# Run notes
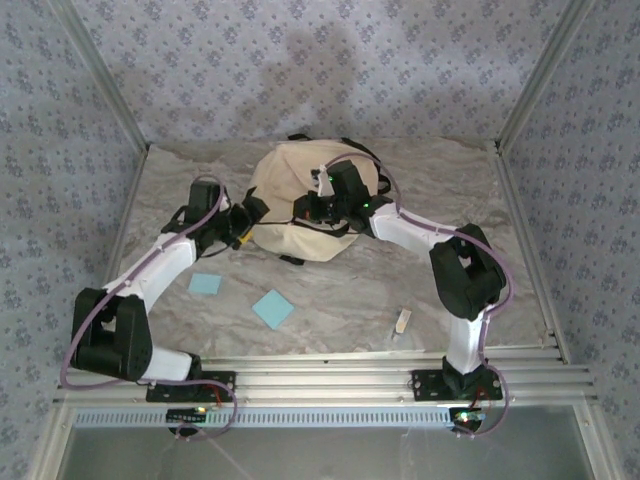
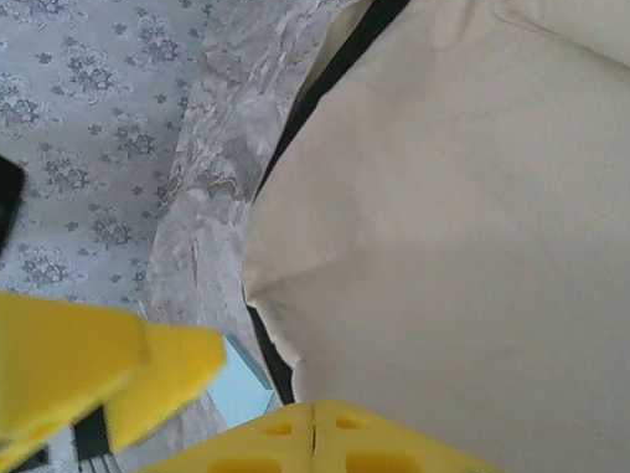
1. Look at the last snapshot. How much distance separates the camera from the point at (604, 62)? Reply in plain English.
I'd estimate 18 cm.
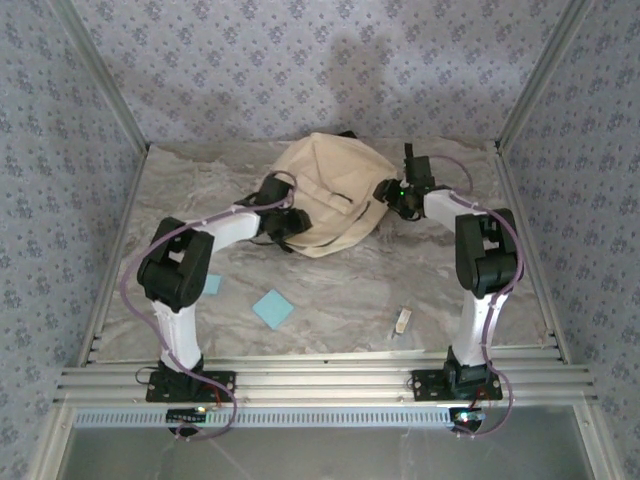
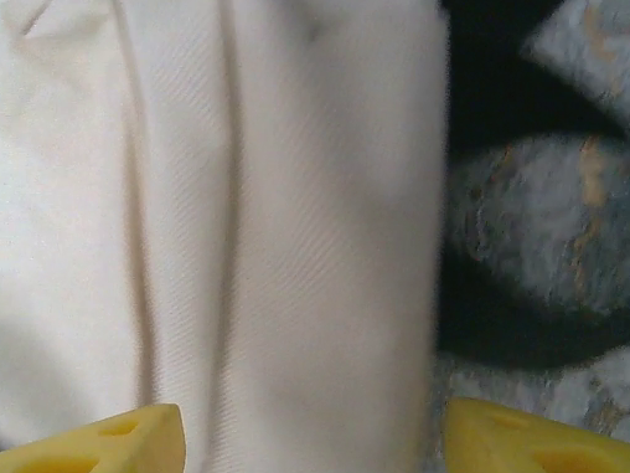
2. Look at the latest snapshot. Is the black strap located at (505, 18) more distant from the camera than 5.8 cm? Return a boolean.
True
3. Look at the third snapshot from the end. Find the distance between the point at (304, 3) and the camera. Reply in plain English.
It's roughly 40 cm from the lens.
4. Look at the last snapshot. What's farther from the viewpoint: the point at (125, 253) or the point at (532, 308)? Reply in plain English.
My answer is the point at (125, 253).
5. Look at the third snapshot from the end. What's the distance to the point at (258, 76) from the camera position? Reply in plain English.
Depth: 43 cm.
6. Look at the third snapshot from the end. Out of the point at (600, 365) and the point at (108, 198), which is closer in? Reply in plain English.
Going with the point at (600, 365).
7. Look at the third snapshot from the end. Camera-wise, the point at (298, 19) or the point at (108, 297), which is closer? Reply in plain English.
Should be the point at (298, 19).
